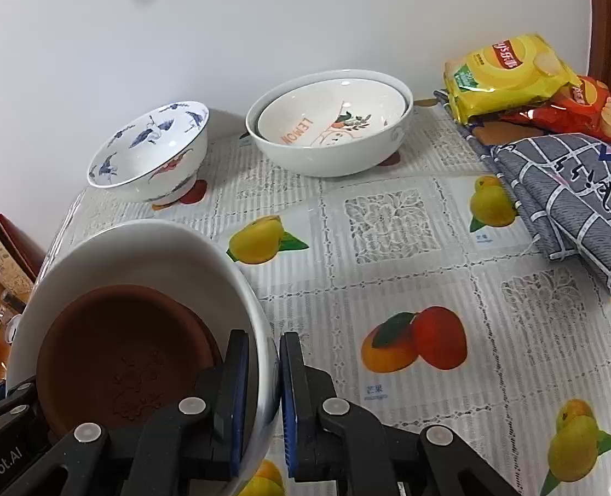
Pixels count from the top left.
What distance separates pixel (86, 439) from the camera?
2.2 in
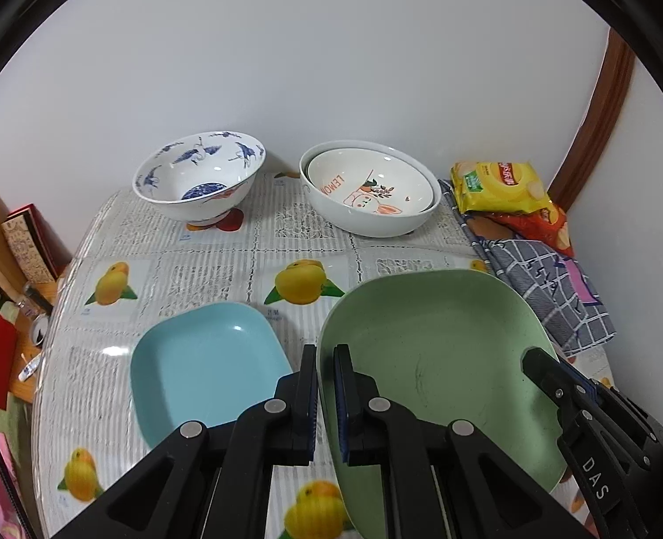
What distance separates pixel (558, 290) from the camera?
12.6 in
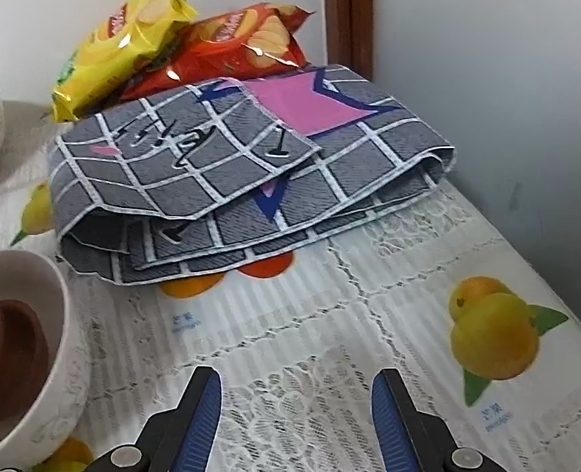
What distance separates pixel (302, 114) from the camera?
11.7 in
